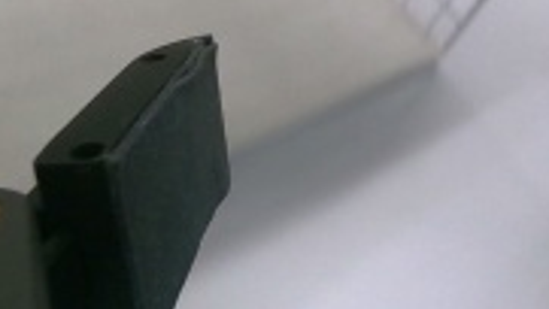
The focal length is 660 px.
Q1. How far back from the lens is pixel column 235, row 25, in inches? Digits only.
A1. 14.5

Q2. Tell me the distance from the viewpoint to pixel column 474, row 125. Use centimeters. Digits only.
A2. 41.5

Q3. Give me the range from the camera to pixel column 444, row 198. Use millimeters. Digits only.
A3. 371

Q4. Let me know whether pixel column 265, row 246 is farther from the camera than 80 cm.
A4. No

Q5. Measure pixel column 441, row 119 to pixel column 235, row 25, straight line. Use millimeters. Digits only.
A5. 141

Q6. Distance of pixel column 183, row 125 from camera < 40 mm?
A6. No

